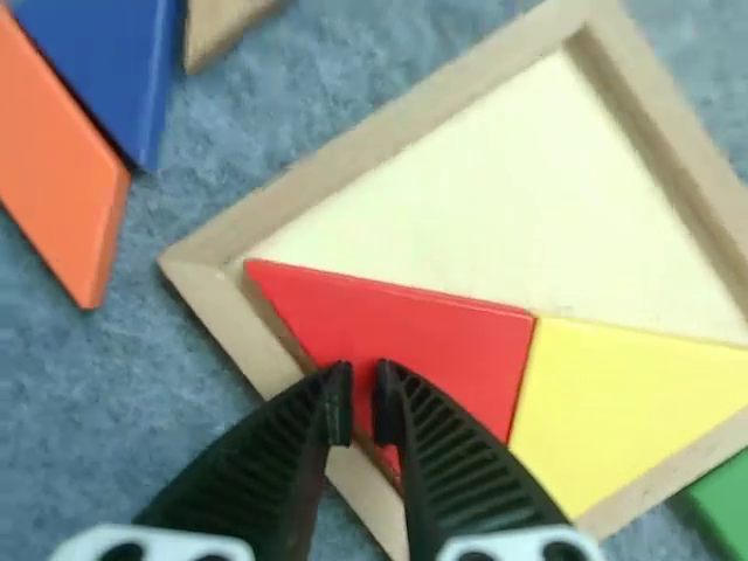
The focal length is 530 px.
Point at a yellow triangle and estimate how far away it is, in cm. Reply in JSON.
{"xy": [618, 397], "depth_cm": 12.1}
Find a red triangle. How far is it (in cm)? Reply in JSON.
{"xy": [409, 338], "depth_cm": 11.8}
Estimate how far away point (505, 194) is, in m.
0.119
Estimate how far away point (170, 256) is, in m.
0.112
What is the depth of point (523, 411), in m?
0.121
